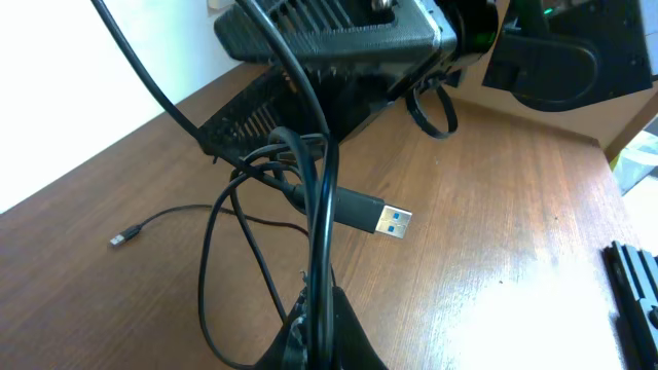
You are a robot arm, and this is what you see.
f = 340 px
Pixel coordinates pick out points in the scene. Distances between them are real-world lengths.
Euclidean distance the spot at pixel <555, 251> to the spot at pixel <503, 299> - 135 mm
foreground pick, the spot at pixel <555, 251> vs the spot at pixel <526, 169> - The spot at pixel <555, 251>
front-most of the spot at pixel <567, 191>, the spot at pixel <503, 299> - The spot at pixel <503, 299>
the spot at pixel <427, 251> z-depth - 435 mm
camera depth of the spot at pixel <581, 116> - 694 mm
